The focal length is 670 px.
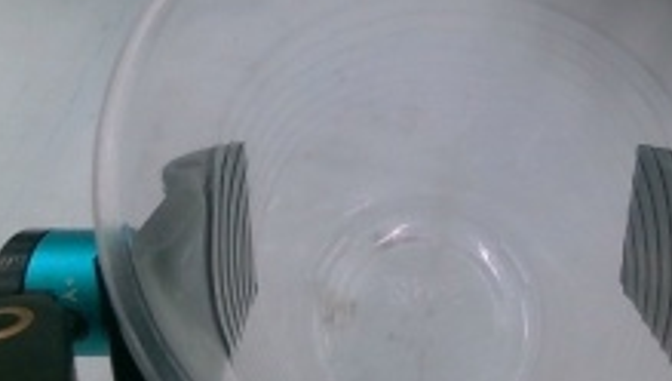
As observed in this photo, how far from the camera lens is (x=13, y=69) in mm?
293

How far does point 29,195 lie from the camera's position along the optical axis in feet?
0.850

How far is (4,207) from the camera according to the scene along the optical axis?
0.256 metres

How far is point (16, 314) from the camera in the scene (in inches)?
2.88

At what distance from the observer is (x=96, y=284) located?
8.3 cm

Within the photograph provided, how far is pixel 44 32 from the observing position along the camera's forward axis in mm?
305

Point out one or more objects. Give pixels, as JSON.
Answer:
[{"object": "cup", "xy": [483, 185]}]

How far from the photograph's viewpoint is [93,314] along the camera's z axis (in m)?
0.082

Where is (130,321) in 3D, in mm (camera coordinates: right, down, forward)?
(-24, 16, 82)

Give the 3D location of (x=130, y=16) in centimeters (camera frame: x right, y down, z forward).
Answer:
(-9.3, -7.9, 31.0)

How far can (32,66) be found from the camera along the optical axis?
0.294 metres
